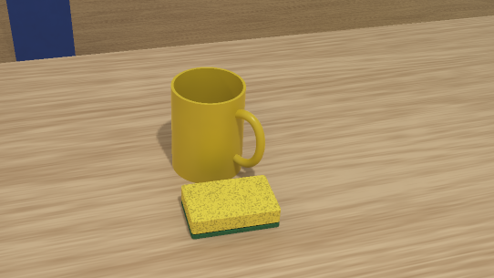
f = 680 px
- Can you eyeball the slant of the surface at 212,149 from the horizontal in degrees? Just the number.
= 90
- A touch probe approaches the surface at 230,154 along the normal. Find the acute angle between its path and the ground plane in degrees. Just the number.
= 2
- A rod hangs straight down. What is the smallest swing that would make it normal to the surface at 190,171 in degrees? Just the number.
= 90
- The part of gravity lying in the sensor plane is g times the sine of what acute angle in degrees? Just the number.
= 56
